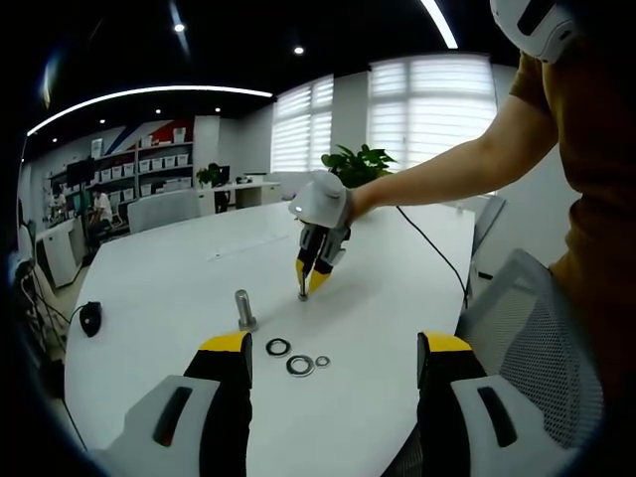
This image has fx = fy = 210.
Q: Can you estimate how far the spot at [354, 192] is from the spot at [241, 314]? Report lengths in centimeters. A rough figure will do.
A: 26 centimeters
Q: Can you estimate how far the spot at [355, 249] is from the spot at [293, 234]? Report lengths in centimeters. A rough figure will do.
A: 25 centimeters
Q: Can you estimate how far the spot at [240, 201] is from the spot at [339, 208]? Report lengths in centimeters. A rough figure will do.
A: 284 centimeters
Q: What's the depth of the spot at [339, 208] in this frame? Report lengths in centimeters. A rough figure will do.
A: 29 centimeters
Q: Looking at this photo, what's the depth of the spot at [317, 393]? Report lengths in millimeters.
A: 200 millimeters
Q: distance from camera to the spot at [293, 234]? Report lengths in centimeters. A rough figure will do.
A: 76 centimeters
